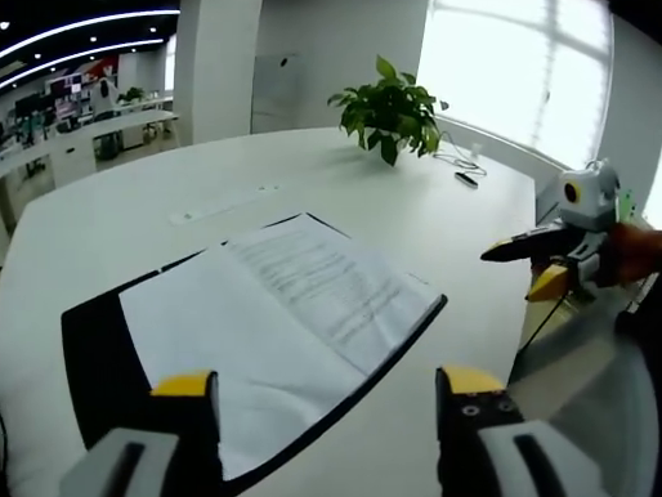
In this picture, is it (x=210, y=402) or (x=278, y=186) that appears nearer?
(x=210, y=402)

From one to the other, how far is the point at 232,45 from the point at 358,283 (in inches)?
115.75

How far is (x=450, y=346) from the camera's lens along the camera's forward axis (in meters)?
0.309

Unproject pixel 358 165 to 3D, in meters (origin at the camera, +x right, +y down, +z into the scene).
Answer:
(0.093, -0.279, 0.880)

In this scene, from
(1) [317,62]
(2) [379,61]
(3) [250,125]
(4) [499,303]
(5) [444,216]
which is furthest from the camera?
(3) [250,125]

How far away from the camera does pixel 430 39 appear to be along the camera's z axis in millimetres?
1822

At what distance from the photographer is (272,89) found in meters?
3.049

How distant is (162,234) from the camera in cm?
42.9

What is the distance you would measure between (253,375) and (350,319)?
0.133 metres

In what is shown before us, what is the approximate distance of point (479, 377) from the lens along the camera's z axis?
0.282 feet

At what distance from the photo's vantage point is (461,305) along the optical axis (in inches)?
14.71

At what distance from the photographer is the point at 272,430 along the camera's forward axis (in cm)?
20.0

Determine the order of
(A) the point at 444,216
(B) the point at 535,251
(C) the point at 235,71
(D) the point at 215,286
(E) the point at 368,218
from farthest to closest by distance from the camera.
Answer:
1. (C) the point at 235,71
2. (A) the point at 444,216
3. (E) the point at 368,218
4. (D) the point at 215,286
5. (B) the point at 535,251

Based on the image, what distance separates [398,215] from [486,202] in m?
0.412

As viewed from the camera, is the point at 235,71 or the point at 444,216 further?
the point at 235,71

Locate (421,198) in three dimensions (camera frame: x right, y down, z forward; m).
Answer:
(0.249, -0.136, 0.707)

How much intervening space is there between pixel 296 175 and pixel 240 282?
45.0 centimetres

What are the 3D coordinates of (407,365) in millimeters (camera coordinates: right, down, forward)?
(88, 134, 284)

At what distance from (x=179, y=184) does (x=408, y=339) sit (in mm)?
636

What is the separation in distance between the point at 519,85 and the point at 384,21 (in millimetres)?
1438

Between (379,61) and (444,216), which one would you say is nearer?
(444,216)

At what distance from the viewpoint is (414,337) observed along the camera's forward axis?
1.043ft

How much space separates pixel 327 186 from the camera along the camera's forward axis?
27.24 inches
